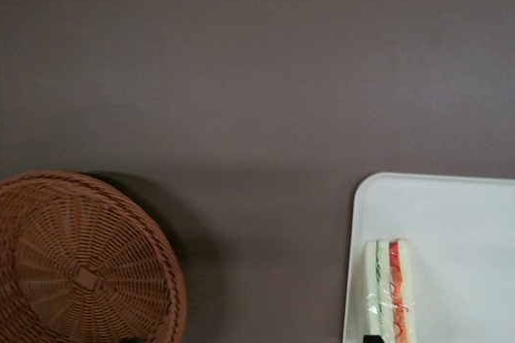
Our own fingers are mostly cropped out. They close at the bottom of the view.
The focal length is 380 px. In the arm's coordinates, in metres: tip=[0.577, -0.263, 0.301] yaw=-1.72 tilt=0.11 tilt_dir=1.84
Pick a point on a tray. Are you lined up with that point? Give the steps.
Tray: pixel (510, 254)
Spot straight below the gripper: (315, 207)
Gap right in the picture ≈ 0.232 m
Gap up in the picture ≈ -0.055 m
Picture right, in the arm's axes = (cos(yaw), sin(yaw)) = (cos(-1.72), sin(-1.72)) = (-0.149, -0.989)
Picture up, in the arm's axes = (-sin(yaw), cos(yaw)) = (0.989, -0.149)
Move = gap right × picture right + gap up × picture up = 0.232 × (-0.149, -0.989) + (-0.055) × (0.989, -0.149) = (-0.089, -0.221) m
Goal = tip + move = (0.577, -0.263) + (-0.089, -0.221) = (0.488, -0.484) m
Length of the move = √((-0.089)² + (-0.221)²) = 0.238 m
Lined up (within 0.02 m)? 0.238 ≥ 0.02, so no
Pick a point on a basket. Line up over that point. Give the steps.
Basket: pixel (86, 274)
Spot straight below the gripper: (315, 207)
Gap right in the picture ≈ -0.295 m
Gap up in the picture ≈ -0.087 m
Picture right, in the arm's axes = (cos(yaw), sin(yaw)) = (cos(-1.72), sin(-1.72)) = (-0.149, -0.989)
Picture up, in the arm's axes = (-sin(yaw), cos(yaw)) = (0.989, -0.149)
Move = gap right × picture right + gap up × picture up = -0.295 × (-0.149, -0.989) + (-0.087) × (0.989, -0.149) = (-0.042, 0.305) m
Goal = tip + move = (0.577, -0.263) + (-0.042, 0.305) = (0.535, 0.042) m
Length of the move = √((-0.042)² + 0.305²) = 0.308 m
Lined up already (within 0.02 m)? 0.308 ≥ 0.02, so no
